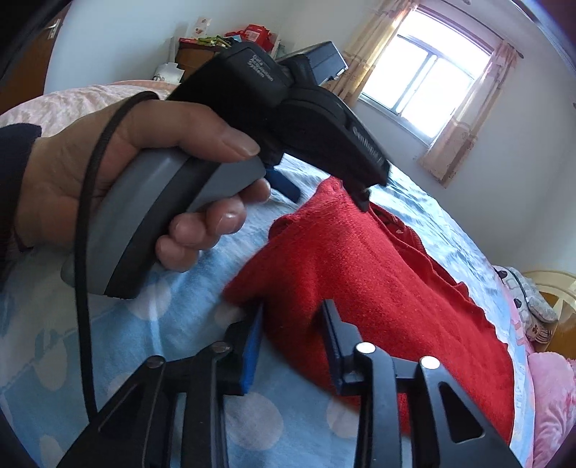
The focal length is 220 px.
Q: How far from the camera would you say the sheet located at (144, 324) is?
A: 8.6 centimetres
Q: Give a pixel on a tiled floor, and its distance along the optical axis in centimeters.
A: This image doesn't seem to have a tiled floor in it.
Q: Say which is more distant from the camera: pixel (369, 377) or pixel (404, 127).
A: pixel (404, 127)
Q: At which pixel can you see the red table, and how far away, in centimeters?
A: I can't answer that: there isn't a red table in the photo.
